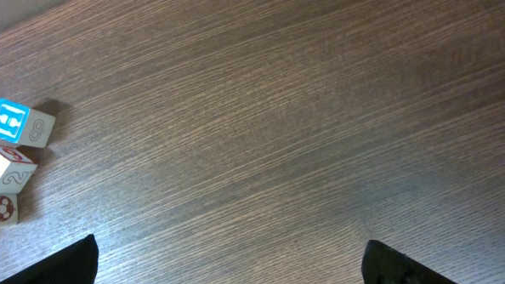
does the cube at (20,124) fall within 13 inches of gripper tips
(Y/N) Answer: Y.
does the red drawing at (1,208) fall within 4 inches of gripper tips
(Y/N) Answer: N.
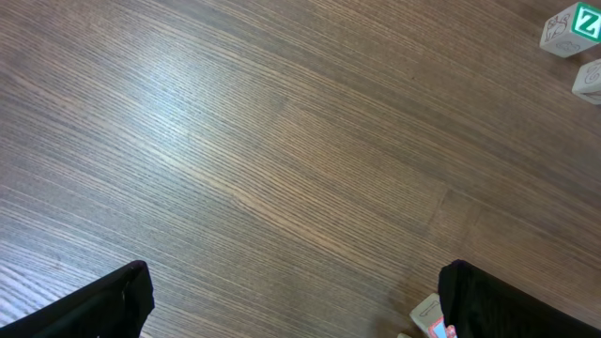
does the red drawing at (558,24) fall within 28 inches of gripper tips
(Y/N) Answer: Y.
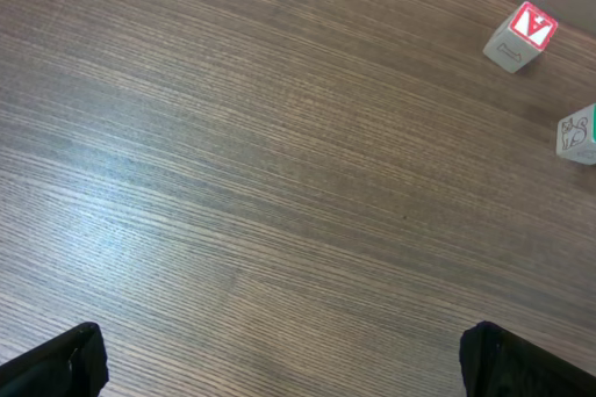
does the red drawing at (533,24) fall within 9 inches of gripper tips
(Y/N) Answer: N.
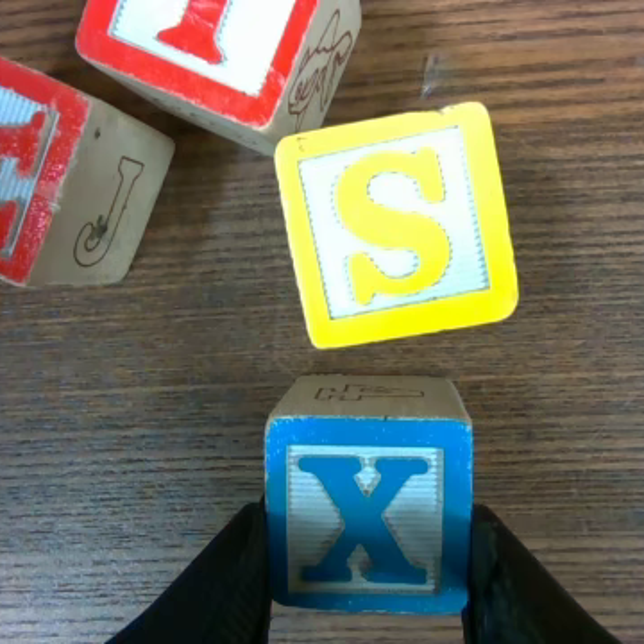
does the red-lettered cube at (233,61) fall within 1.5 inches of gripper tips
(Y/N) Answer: N.
